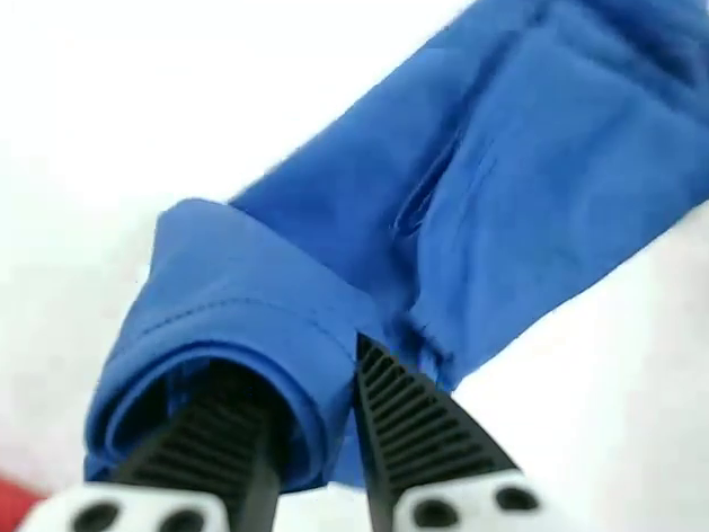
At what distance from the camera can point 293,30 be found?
0.187m

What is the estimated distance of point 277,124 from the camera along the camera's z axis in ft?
0.653

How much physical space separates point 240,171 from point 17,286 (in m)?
0.122

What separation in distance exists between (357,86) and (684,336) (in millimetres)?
168

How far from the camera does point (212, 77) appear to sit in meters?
0.195

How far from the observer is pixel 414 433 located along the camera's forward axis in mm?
91

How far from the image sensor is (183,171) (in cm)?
20.9

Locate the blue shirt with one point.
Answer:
(501, 197)

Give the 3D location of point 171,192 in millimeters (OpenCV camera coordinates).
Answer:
(-76, -31, 212)

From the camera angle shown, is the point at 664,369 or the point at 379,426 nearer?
the point at 379,426

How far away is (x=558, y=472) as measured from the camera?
0.780 ft

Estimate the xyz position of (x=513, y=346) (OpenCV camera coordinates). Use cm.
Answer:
(6.8, 3.4, 22.2)

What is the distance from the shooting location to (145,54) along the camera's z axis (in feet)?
0.636

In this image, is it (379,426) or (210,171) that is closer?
(379,426)

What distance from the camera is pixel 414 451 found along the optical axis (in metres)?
0.087

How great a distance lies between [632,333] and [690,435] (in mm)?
55

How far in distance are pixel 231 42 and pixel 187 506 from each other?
168 mm

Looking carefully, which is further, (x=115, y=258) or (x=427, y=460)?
(x=115, y=258)
